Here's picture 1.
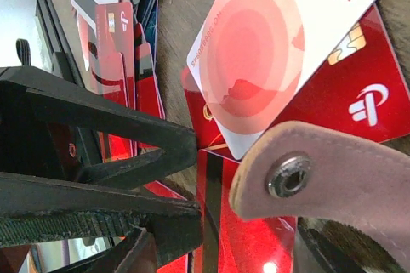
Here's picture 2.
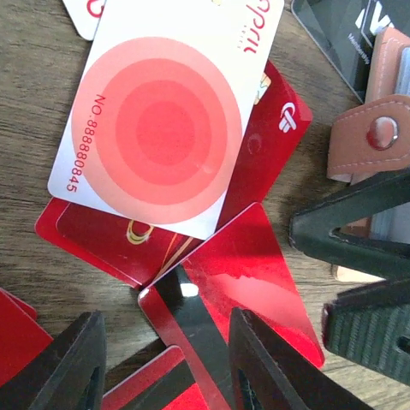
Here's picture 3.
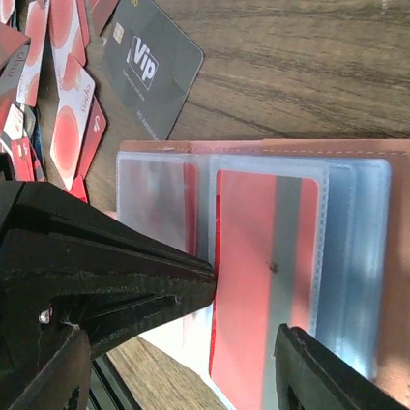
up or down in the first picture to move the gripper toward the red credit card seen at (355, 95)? up
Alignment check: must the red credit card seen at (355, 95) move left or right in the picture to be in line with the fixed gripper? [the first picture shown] left
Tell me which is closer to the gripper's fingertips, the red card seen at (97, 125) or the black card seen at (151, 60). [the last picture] black card
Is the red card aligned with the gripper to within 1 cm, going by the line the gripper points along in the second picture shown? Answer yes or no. No.
